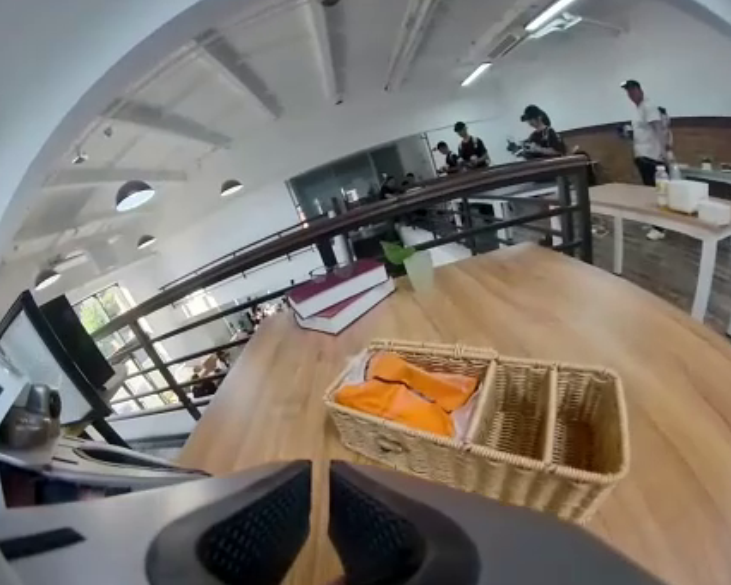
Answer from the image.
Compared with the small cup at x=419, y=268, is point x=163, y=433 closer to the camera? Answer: Nope.
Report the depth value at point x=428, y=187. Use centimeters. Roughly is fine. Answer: 107 centimeters.
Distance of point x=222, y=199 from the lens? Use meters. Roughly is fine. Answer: 5.45 meters.
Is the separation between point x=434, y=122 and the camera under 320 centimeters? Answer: Nope.
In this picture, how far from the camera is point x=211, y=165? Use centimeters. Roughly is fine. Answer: 508 centimeters.
